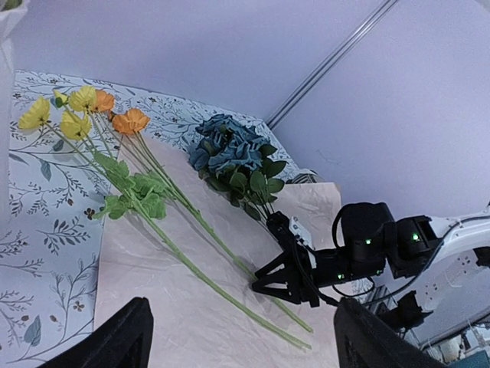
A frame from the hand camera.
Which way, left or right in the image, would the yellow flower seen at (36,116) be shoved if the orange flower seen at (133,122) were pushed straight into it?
left
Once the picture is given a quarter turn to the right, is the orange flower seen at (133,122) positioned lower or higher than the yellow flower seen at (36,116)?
lower
